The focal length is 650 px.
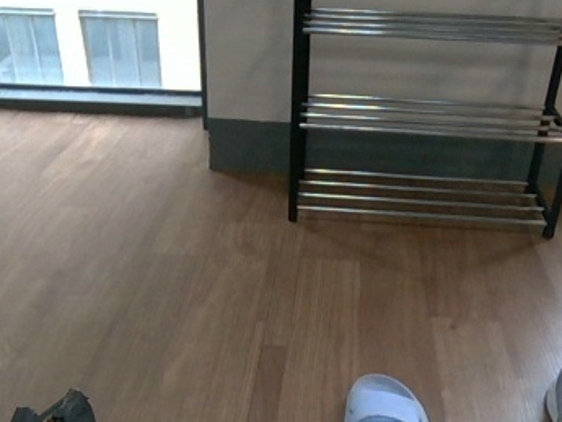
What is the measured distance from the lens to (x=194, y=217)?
1251mm

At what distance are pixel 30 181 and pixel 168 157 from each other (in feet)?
1.02

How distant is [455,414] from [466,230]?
494 millimetres

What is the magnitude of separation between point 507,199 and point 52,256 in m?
0.88

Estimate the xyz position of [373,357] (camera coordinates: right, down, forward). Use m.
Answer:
(0.125, 0.198, 0.861)

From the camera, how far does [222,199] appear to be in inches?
51.97

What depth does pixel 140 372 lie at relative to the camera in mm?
841

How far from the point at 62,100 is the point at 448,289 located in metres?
1.31

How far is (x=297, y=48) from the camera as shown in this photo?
3.697ft

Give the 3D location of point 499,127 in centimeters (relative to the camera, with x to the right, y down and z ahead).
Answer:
(42.9, -16.2, 129.0)

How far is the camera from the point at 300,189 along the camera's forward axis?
134.9 cm

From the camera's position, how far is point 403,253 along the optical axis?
3.672 ft

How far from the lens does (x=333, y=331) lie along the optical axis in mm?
914

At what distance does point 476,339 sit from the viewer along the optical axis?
0.90 metres

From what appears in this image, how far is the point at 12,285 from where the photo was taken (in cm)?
103.3

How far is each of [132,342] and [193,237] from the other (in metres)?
0.32

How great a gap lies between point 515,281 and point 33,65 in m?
1.62

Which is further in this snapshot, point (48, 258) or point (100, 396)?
point (48, 258)

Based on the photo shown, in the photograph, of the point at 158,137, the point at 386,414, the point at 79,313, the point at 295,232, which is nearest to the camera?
the point at 386,414

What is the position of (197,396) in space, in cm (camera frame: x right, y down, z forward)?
(-10.4, 23.3, 79.9)

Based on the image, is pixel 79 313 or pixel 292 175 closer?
pixel 79 313

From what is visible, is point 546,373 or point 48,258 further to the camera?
point 48,258

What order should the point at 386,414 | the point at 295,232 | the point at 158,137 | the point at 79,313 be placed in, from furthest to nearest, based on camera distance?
the point at 158,137
the point at 295,232
the point at 79,313
the point at 386,414
